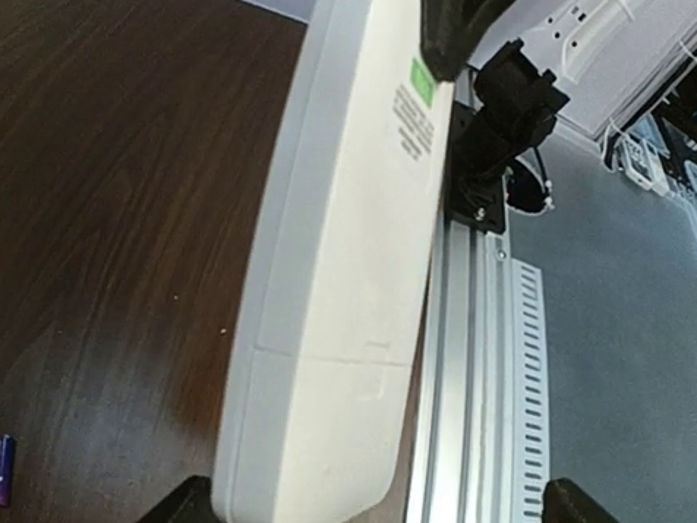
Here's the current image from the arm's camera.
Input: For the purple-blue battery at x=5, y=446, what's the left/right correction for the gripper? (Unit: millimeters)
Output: 224 mm to the left
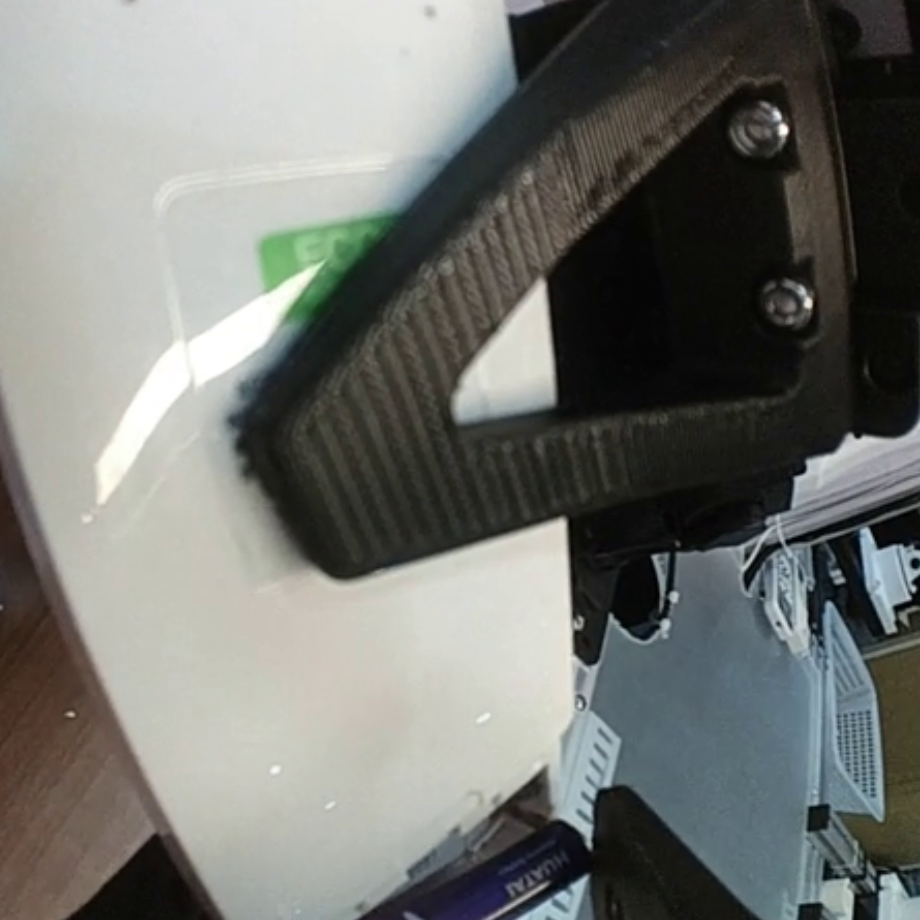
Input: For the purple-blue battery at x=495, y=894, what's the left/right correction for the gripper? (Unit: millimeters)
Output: 11 mm to the right
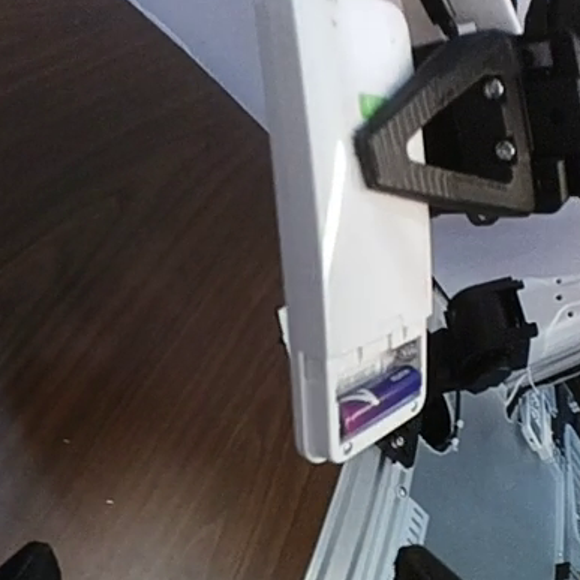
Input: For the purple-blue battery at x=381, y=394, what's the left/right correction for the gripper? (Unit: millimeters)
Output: 48 mm to the right
